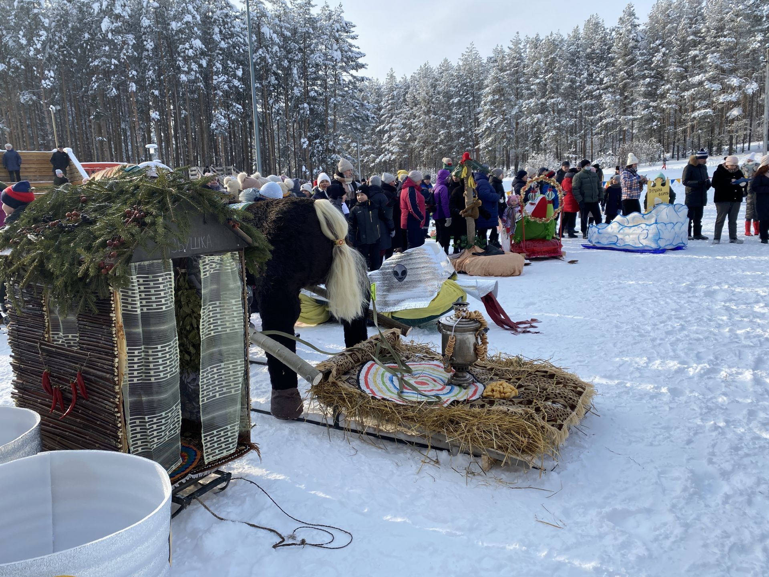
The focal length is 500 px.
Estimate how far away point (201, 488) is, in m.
2.598
